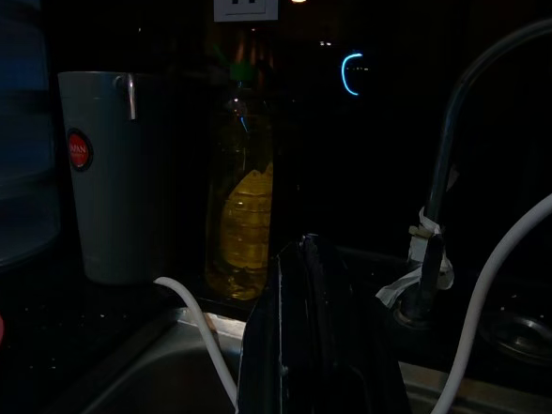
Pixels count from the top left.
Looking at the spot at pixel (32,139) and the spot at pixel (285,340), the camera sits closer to the spot at pixel (285,340).
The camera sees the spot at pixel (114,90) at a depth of 37.3 cm.
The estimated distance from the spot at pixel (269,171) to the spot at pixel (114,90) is 17.9 cm.
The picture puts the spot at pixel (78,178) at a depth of 41.0 cm.
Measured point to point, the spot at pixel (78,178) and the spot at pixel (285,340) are 40.9 cm apart.
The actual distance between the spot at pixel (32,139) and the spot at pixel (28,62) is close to 9.9 cm.
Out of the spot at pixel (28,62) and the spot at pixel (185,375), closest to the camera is the spot at pixel (185,375).
